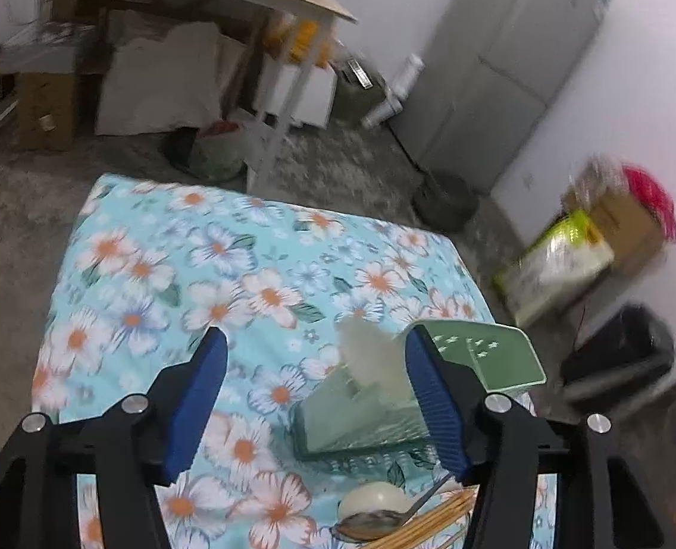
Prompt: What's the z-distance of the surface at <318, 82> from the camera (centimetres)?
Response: around 163.7 centimetres

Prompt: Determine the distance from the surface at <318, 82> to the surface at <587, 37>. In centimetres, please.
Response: around 166.1 centimetres

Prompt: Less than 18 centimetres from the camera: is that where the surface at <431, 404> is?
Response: yes

